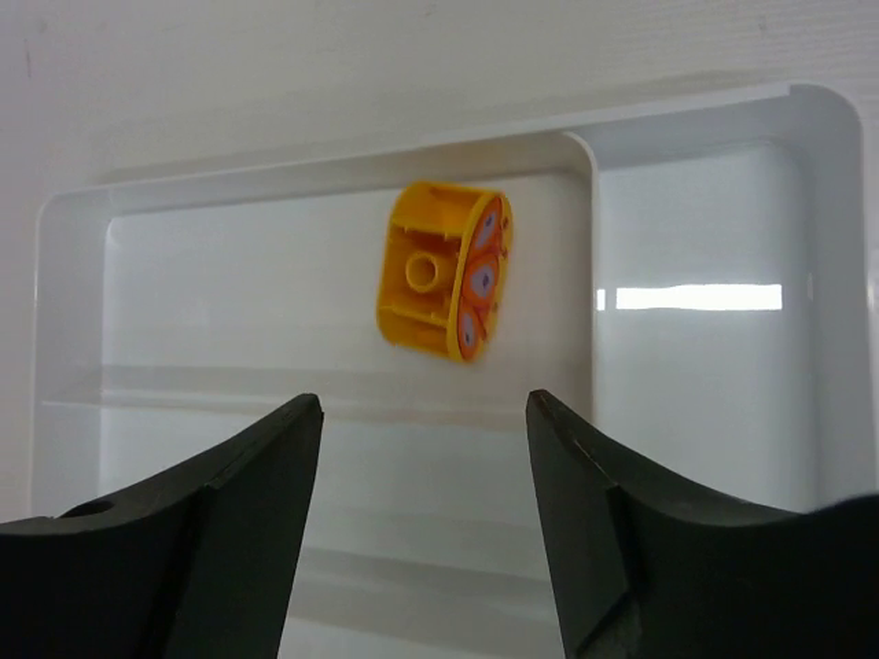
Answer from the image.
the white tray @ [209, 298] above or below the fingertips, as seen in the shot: Above
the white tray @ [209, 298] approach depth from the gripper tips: 0.105 meters
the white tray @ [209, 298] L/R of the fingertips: Left
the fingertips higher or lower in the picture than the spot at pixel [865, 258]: Lower
